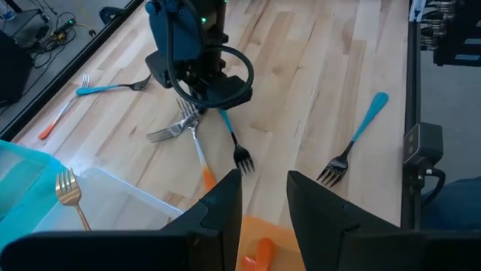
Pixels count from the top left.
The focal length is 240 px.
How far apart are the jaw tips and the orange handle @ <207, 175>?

27.6 cm away.

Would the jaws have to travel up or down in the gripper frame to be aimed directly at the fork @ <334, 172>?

For pointing at the fork @ <334, 172>, the required vertical shift in gripper coordinates is down.

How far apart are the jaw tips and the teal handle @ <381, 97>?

36.5 cm away.

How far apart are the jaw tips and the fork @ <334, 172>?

26.1 cm away.

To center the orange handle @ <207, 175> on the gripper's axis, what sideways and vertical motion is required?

Move the gripper 6.5 cm left and 12.7 cm down.

